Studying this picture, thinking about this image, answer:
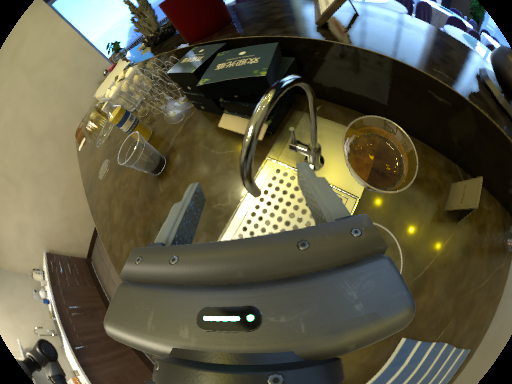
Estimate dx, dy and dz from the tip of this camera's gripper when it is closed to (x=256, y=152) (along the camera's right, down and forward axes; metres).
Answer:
(0.008, -0.074, 0.210)

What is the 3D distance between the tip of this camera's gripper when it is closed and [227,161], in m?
0.240

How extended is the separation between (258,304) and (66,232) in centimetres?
309.6

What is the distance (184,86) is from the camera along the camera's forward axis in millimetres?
369

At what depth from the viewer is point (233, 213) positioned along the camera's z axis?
0.333 meters

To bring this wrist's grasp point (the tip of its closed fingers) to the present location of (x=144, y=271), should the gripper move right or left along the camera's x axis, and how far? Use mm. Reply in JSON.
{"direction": "left", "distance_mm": 40}

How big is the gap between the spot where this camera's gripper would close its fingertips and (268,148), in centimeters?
22.2

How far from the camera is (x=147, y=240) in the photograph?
15.33 inches

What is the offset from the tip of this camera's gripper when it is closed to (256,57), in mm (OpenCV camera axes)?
(7, -217, 84)

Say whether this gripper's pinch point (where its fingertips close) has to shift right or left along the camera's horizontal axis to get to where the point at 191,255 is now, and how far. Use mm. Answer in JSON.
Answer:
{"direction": "left", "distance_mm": 19}

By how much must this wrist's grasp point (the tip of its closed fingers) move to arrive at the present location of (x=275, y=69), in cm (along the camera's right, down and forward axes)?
(3.9, -19.7, 9.4)

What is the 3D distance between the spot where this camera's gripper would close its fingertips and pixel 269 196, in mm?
176

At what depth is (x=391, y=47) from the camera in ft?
0.533

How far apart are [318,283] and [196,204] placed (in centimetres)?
11.5

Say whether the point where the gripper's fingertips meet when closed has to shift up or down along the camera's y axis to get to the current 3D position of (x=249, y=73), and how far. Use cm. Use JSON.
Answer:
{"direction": "up", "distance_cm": 17.0}

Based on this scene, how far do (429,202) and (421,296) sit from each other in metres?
0.177

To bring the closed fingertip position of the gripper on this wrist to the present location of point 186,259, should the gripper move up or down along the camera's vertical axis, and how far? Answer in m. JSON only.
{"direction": "down", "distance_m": 0.035}

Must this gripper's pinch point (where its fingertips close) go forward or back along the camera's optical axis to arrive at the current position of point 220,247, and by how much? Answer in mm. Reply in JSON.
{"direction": "back", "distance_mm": 88}

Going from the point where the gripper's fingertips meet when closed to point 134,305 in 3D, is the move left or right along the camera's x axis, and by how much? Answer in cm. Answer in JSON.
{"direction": "left", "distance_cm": 3.7}

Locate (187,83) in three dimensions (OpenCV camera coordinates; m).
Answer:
(-0.162, -0.257, 0.343)
